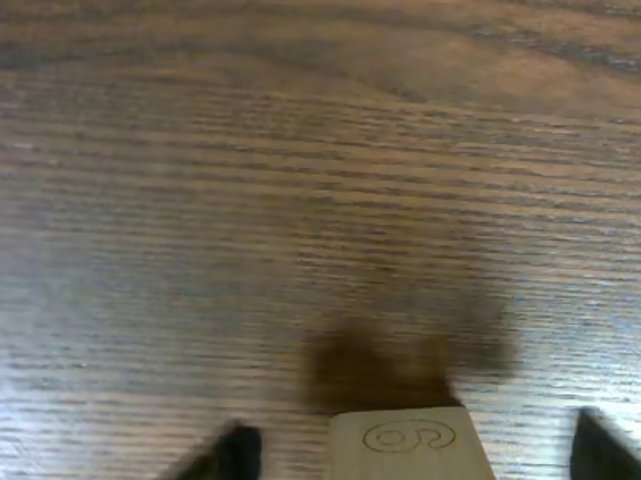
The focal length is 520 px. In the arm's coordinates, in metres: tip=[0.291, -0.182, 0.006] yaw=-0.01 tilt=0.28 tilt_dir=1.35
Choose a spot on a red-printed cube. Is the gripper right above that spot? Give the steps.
Red-printed cube: pixel (411, 471)
Spot straight below the gripper: (392, 447)
Gap right in the picture ≈ 0.004 m
Gap up in the picture ≈ -0.002 m
Picture right, in the arm's axes = (cos(yaw), sin(yaw)) = (cos(-0.01), sin(-0.01)) = (1.000, -0.010)
Picture up, in the arm's axes = (-sin(yaw), cos(yaw)) = (0.010, 1.000)
Move = gap right * picture right + gap up * picture up = 0.004 * (1.000, -0.010) + (-0.002) * (0.010, 1.000) = (0.004, -0.002) m
Goal = tip + move = (0.291, -0.182) + (0.004, -0.002) = (0.295, -0.184) m
Length of the move = sqrt(0.004^2 + (-0.002)^2) = 0.004 m
Lined up (within 0.02 m)? 0.004 < 0.02, so yes
